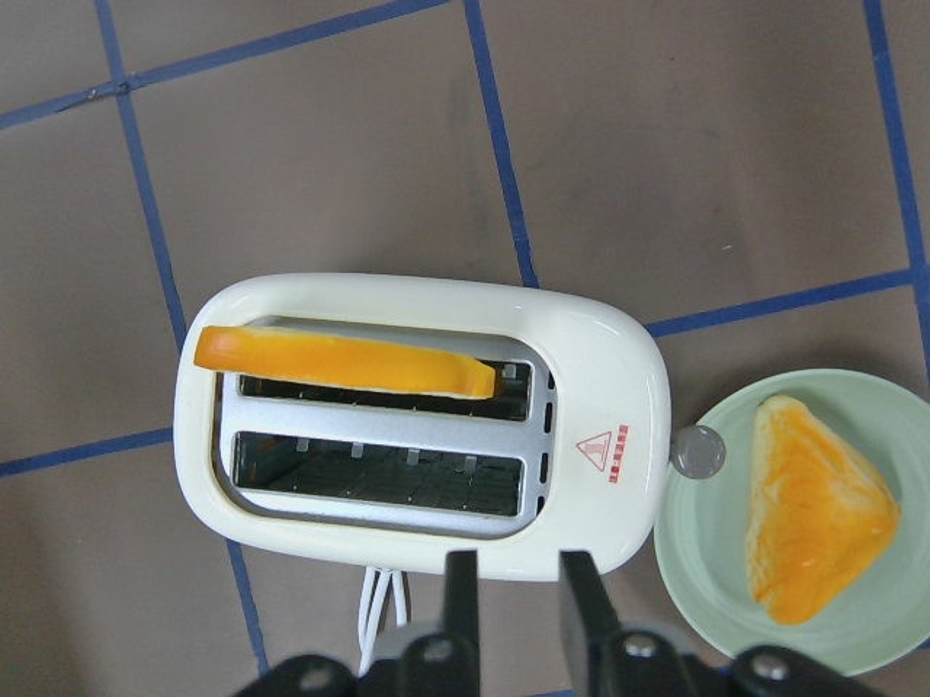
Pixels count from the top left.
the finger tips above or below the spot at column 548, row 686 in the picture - above
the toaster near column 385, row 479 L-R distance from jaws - left: 53mm
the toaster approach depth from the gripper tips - 169mm
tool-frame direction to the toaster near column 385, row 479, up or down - down
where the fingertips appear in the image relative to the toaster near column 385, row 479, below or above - below
